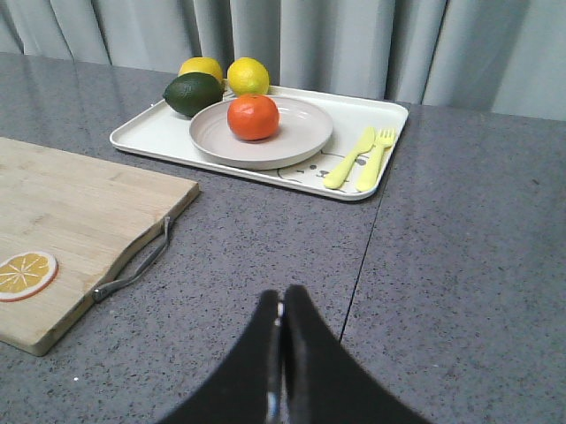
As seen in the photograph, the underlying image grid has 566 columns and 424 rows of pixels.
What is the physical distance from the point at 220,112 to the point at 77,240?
29.9 cm

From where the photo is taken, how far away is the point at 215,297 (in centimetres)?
38.9

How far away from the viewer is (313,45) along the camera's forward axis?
744 millimetres

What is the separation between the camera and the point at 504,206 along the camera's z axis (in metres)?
0.488

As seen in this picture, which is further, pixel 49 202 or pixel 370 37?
pixel 370 37

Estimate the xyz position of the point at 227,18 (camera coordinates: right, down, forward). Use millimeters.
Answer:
(-95, -331, 792)

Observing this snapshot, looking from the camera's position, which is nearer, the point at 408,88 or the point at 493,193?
the point at 493,193

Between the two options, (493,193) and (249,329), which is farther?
(493,193)

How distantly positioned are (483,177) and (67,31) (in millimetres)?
806

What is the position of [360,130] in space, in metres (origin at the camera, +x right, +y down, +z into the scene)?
(0.116, -0.104, 0.632)

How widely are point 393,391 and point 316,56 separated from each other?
1.928 feet

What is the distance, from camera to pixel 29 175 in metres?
0.527

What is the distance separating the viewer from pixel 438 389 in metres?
0.316

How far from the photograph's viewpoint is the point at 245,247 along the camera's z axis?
1.445 feet

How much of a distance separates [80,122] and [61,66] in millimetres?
283

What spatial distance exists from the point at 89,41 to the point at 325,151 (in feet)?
1.897

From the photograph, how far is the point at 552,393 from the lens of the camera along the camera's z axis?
1.021 ft

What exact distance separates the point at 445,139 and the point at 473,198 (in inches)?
5.55

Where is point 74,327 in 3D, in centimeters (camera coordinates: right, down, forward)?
(-17.1, 10.5, 36.6)

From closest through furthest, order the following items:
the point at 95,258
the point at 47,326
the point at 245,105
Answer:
the point at 47,326, the point at 95,258, the point at 245,105

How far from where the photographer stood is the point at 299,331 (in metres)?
0.089

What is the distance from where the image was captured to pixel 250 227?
1.530ft

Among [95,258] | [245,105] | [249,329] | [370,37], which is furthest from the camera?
[370,37]
